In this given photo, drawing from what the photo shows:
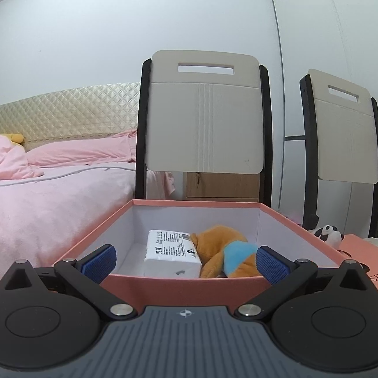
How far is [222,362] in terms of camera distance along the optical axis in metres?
0.038

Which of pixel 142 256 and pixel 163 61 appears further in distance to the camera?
pixel 163 61

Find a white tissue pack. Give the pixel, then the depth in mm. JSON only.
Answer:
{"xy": [171, 253], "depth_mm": 332}

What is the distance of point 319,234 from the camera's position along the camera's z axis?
384mm

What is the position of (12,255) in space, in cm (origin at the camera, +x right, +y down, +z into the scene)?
(-15.4, 5.7, 13.6)

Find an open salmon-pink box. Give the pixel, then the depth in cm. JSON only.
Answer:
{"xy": [176, 287], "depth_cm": 15.8}

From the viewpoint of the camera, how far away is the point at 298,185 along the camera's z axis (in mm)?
1241

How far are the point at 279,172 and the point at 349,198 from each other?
720 mm

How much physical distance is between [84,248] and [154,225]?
0.265 metres

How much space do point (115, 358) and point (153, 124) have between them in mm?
527

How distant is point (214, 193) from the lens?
0.990 meters

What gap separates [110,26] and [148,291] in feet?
5.767

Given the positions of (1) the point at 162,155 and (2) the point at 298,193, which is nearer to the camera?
(1) the point at 162,155

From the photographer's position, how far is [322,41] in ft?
2.598

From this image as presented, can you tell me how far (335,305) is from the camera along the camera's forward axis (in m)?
0.052

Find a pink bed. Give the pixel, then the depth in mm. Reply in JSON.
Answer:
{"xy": [28, 204], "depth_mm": 224}

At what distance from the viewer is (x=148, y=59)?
0.508 meters

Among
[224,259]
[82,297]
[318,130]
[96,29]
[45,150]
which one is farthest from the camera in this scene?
[96,29]

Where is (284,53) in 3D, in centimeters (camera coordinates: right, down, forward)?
(69.3, -98.8, 124.9)

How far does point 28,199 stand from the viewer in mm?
235
